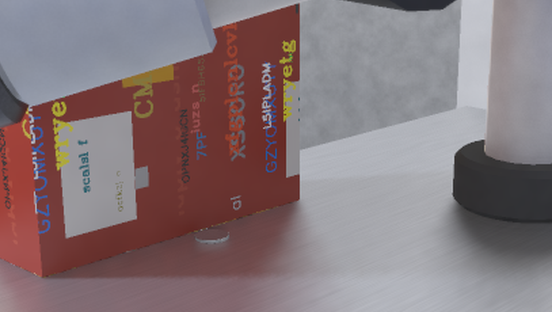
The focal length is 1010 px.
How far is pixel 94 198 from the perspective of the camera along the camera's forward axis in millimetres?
567

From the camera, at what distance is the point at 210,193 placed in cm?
62.7

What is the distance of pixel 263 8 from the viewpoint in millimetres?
390

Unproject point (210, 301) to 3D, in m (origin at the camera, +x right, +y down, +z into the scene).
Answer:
(-0.033, 0.075, 0.519)

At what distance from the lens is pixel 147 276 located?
0.555 meters

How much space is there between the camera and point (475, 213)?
2.144 ft

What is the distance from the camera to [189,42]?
1.238 feet

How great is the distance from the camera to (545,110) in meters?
0.632

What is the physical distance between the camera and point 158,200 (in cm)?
59.9

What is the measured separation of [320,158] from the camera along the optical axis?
79.2 cm
